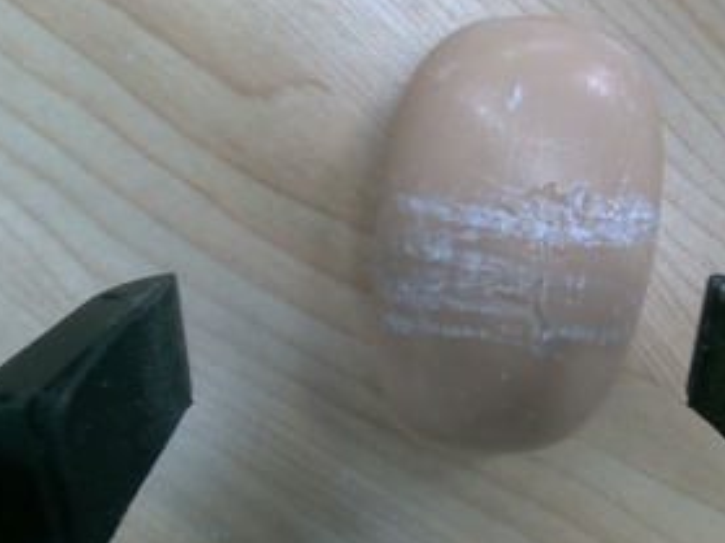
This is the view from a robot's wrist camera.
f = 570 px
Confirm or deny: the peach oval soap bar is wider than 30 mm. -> yes
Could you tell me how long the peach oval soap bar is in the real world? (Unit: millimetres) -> 88
